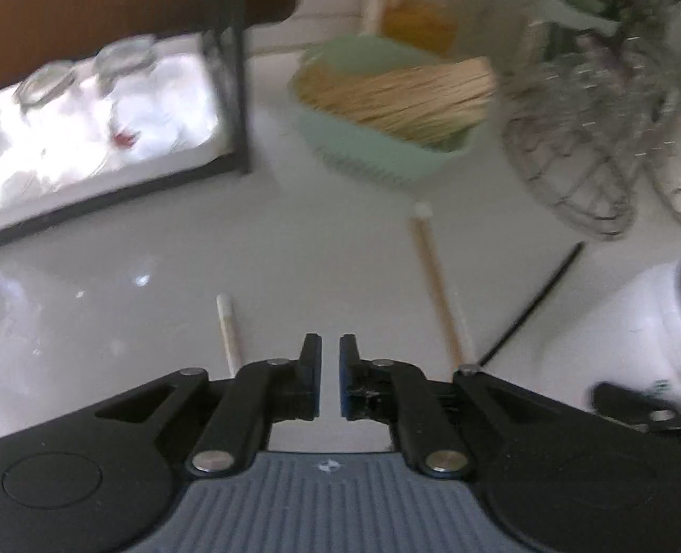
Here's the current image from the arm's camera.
[INFO] nearest pick (the black chopstick @ (x=532, y=306), the white chopstick @ (x=229, y=332)): the white chopstick
[INFO] the wooden chopstick @ (x=435, y=285) range from camera: 268 mm
[INFO] the spot at (x=569, y=193) vs the spot at (x=310, y=206) nearer: the spot at (x=310, y=206)
[INFO] range to the spot at (x=265, y=219): 275 mm
[INFO] farther from camera (the spot at (x=106, y=238) vs the spot at (x=42, y=312)): the spot at (x=106, y=238)
